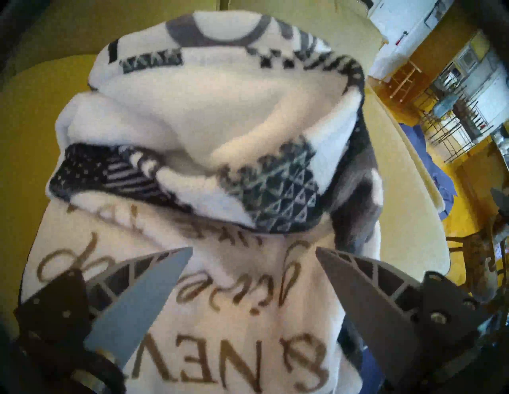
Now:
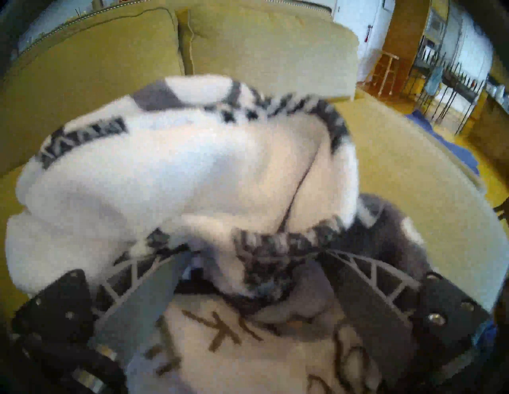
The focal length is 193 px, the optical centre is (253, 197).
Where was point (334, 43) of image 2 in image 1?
[359, 35]
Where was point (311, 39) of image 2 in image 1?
[338, 24]
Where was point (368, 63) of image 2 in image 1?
[391, 65]
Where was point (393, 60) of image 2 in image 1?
[415, 71]
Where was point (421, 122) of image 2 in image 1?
[416, 136]
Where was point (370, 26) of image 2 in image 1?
[405, 33]
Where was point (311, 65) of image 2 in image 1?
[330, 46]
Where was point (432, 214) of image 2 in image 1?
hidden
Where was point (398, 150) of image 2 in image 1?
[373, 143]
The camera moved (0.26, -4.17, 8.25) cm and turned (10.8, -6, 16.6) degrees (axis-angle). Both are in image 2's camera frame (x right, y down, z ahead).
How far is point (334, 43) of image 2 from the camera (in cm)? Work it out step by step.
Same point in image 1: (359, 35)
Lens distortion: too large to triangulate
Estimated depth ~ 55.1 cm
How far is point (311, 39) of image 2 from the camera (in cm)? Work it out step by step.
Same point in image 1: (338, 24)
Lens distortion: too large to triangulate
Estimated depth ~ 51.3 cm
